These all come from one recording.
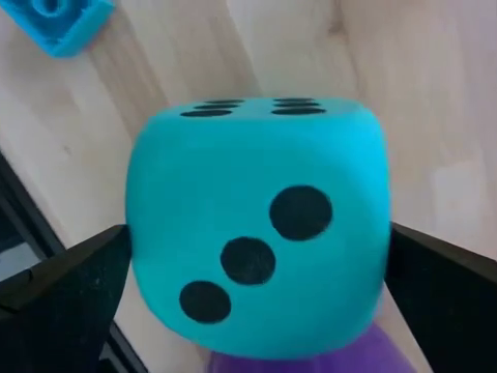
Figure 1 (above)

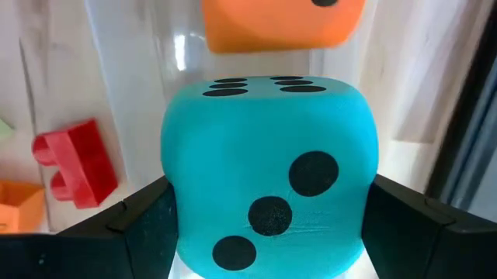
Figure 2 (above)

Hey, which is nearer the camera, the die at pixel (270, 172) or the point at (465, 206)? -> The die at pixel (270, 172).
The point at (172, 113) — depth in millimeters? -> 80 mm.
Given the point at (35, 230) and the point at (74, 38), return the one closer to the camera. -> The point at (74, 38).
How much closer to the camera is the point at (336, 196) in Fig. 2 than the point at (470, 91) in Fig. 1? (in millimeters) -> 77 mm.
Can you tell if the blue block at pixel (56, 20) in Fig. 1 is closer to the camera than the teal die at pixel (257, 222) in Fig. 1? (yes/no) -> No.
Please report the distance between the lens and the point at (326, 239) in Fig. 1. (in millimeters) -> 91 mm.
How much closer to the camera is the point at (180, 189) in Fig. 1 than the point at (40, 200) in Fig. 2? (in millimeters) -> 122 mm.
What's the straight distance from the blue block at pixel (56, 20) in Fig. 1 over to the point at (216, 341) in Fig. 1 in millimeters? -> 135 mm.
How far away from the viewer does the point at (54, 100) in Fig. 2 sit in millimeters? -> 194 mm.
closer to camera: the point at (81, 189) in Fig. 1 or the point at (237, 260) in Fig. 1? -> The point at (237, 260) in Fig. 1.
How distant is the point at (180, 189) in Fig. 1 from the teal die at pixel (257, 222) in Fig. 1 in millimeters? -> 22 mm.
